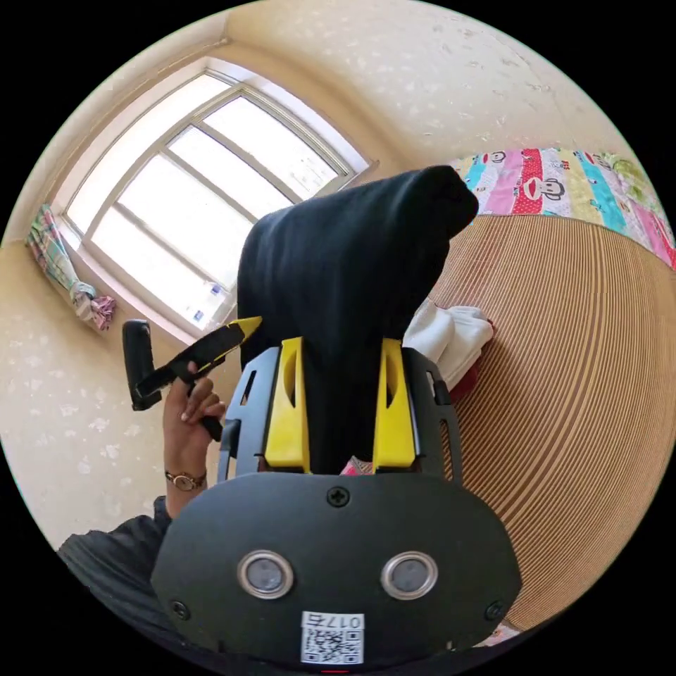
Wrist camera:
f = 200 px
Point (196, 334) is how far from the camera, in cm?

Roughly 103.3 centimetres.

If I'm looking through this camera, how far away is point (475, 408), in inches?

It's roughly 10.2 inches from the lens.

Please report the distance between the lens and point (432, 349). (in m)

Roughly 0.229 metres.

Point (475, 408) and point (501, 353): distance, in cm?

Roughly 10.6 centimetres in a straight line.

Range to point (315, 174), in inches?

It's about 42.8 inches away.

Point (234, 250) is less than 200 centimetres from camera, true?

yes

